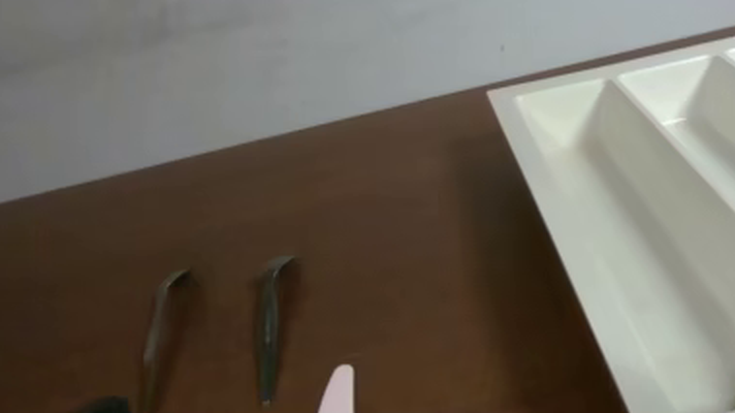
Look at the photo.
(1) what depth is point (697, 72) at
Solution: It's roughly 443 mm from the lens.
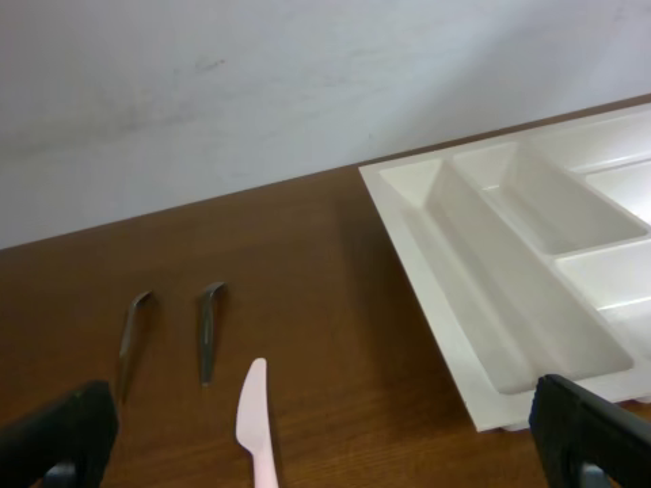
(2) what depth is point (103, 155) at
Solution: It's roughly 558 mm from the lens.
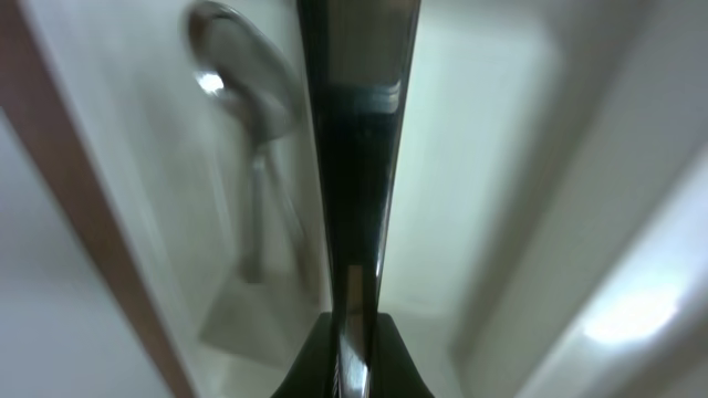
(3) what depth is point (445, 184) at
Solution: It's roughly 178 mm from the lens.
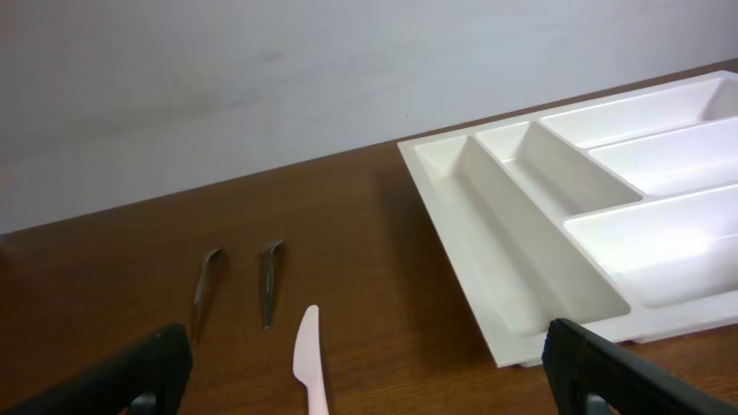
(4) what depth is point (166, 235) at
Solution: It's roughly 498 mm from the lens.
